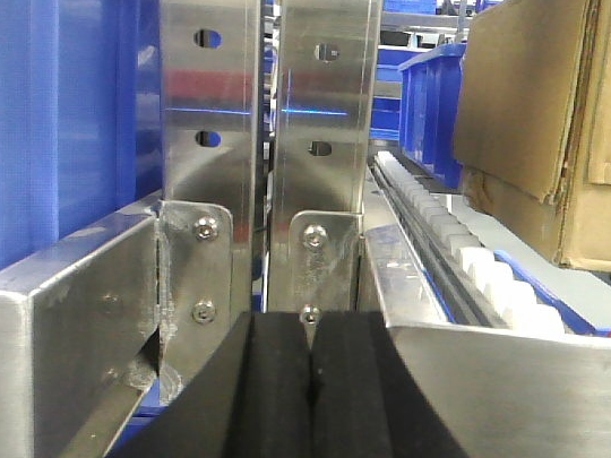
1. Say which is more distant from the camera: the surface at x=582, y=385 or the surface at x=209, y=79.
the surface at x=209, y=79
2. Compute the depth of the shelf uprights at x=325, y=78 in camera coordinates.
around 10.6 inches
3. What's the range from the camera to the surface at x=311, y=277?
around 11.7 inches
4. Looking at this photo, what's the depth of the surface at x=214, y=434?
around 2.9 inches
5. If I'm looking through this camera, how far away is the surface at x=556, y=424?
around 6.3 inches
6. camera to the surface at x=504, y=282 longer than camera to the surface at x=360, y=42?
yes
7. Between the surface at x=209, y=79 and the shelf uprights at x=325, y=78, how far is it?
around 2.2 inches
